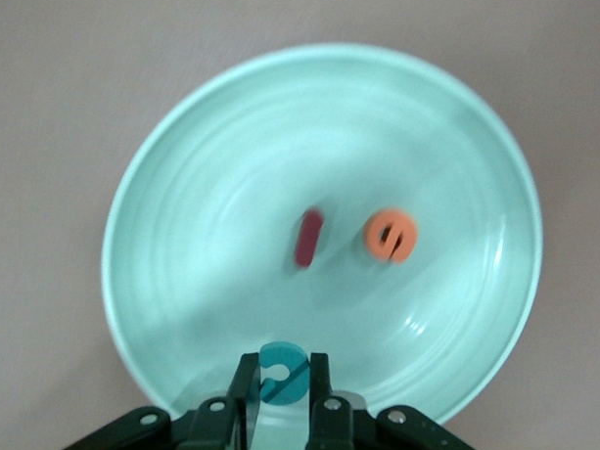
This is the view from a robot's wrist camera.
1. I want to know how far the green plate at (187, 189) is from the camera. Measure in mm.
168 mm.
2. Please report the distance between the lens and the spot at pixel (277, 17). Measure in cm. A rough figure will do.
17 cm.
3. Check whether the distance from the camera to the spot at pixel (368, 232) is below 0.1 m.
No.
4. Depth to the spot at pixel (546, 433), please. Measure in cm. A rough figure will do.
24 cm.
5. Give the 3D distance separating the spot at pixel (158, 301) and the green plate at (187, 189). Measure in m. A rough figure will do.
0.05 m.
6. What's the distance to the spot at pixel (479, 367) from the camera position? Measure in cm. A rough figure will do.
19 cm.
